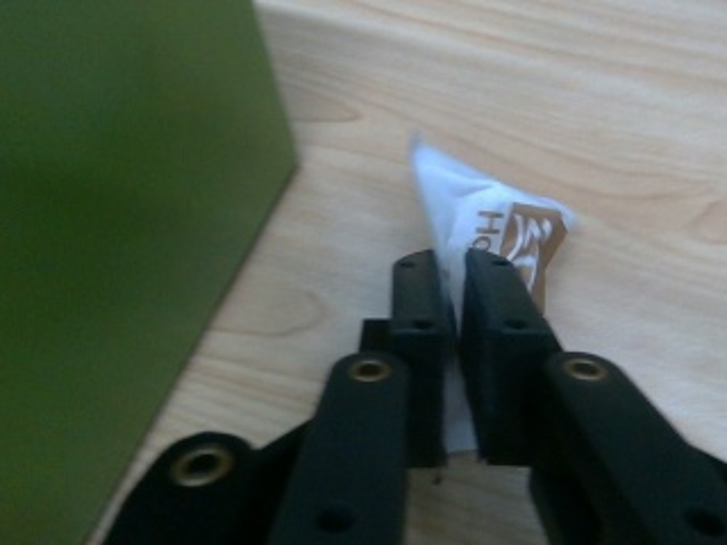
Quick check: how far is the small white-and-brown paper sachet at [507, 232] from the surface at [5, 396] in inches? Answer "skip" if you can't see it. Answer: About 3.6 inches apart.
